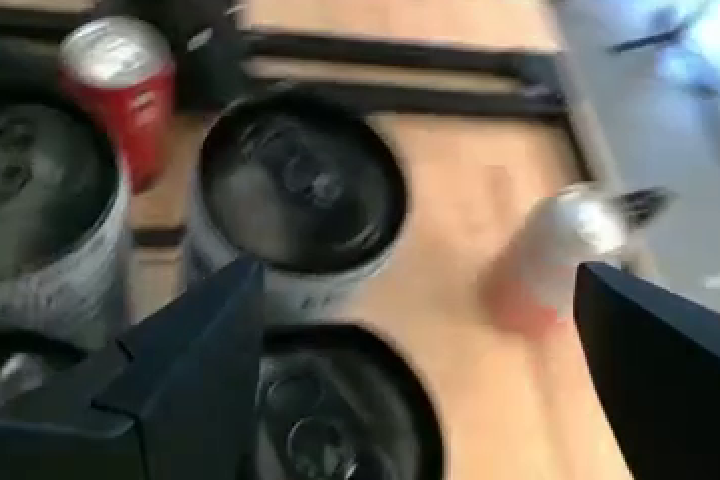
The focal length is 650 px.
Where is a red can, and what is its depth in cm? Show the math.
Position in the image: (123, 83)
Endpoints: (89, 23), (166, 145)
Span in the image = sqrt((166 - 89)**2 + (145 - 23)**2) = 144 px
Real span ~ 9.3 cm
Depth = focal length * real span / span in the image = 650 * 9.3 / 144 = 42.0 cm
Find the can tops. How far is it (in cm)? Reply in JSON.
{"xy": [300, 183], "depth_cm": 16.0}
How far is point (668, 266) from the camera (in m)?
1.749
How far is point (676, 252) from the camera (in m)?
1.785
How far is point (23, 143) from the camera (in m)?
0.147
